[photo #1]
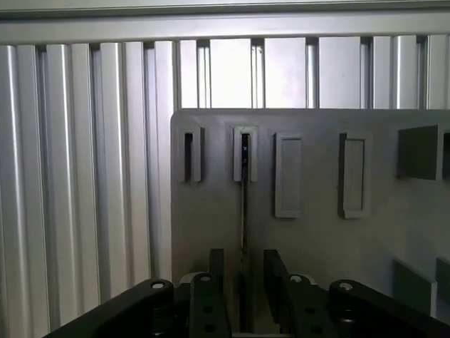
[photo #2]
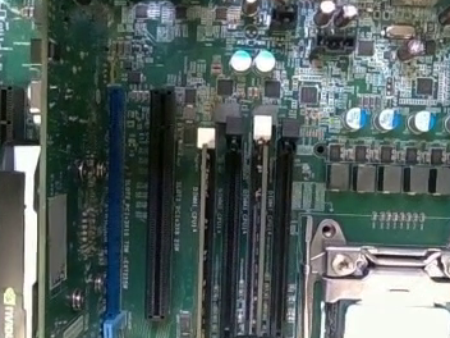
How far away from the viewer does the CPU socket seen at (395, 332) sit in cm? 19.6 centimeters.
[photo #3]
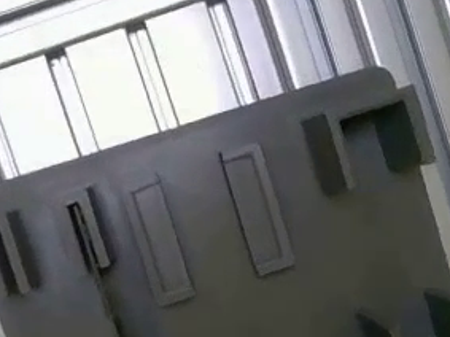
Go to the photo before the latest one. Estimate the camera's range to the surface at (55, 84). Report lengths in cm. 13.8 centimeters.
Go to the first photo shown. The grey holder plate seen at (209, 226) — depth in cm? 20.2 centimeters.
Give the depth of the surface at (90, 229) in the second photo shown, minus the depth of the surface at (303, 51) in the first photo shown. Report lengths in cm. -3.3 centimeters.
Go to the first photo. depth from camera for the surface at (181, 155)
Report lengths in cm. 17.9 centimeters.
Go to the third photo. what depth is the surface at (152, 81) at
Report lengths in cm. 29.9 centimeters.
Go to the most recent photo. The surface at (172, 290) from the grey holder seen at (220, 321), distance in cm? 2.9 centimeters.
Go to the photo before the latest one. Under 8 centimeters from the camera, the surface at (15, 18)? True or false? False.
